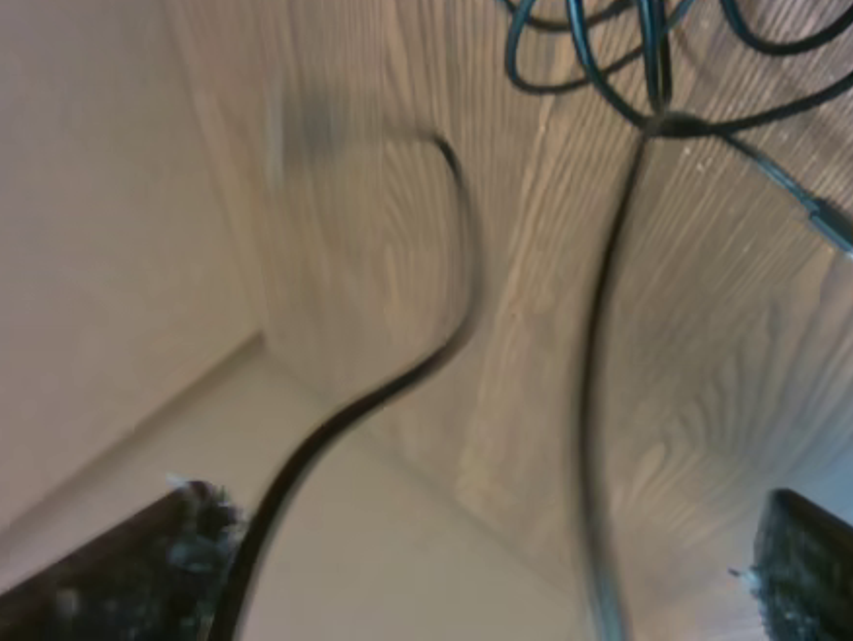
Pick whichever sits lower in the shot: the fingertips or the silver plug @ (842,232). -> In the shot, the fingertips appear lower than the silver plug @ (842,232).
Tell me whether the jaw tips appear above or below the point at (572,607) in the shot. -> In the shot, the jaw tips are above the point at (572,607).
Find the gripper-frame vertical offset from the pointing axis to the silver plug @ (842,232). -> Move 2.9 centimetres down.
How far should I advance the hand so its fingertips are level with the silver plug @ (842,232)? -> Roughly 21.0 centimetres.
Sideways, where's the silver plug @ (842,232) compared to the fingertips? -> From here, 15.9 centimetres right.
